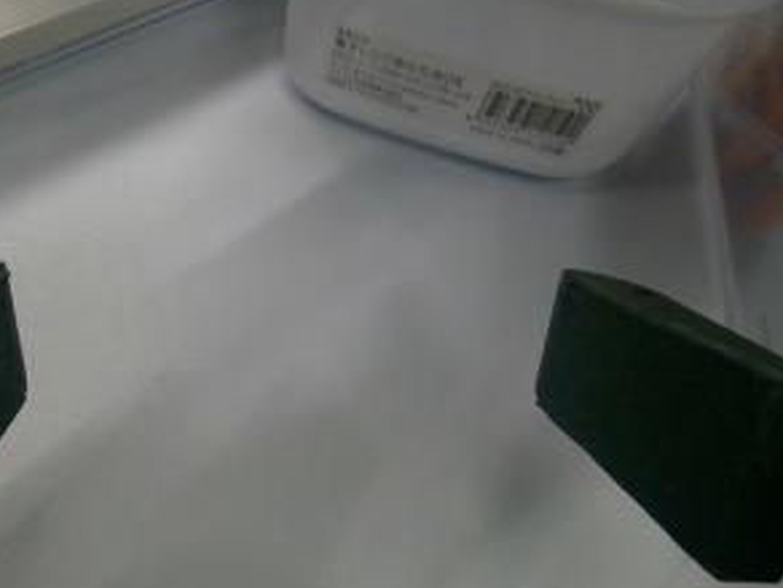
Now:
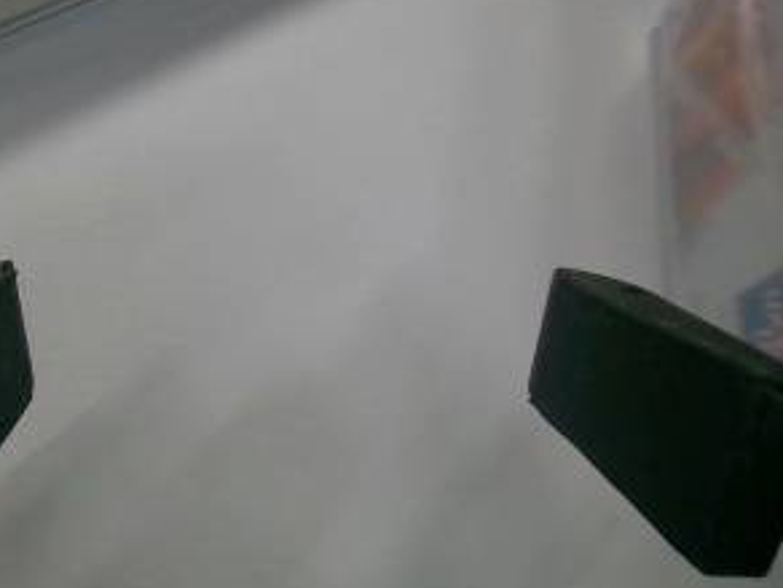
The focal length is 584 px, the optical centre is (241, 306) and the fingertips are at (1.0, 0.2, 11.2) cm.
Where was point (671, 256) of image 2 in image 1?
[729, 278]
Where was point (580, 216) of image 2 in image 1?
[631, 238]
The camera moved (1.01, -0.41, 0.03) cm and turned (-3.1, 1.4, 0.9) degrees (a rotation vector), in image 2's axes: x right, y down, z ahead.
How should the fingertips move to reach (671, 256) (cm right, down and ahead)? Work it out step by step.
Match in image 1: (729, 278)
Lens distortion: small
Without the rotation = (729, 278) rotated by (3.1, -1.4, -0.9) degrees = (707, 240)
Disparity in x = 707 - 671 = 36 px
Pixels from centre = 707 - 241 = 466 px
Depth = (focal length * move right - pixels from centre * move ahead) / disparity = (584 * 1.01 - 466 * 0.03) / 36 = (589.84 - 13.98) / 36 = 575.86 / 36 = 16.0 cm
Right of the camera = (x - centre x) * depth / focal length = (671 - 241) * 16.0 / 584 = 11.8 cm
Down from the camera = (y - centre y) * depth / focal length = (256 - 306) * 16.0 / 584 = -1.4 cm
Offset = (right, down, depth) - fingertips = (11.8, -1.4, 16.0) - (1.0, 0.2, 11.2) = (10.8, -1.6, 4.8) cm
Is that point where the fingertips would close? no
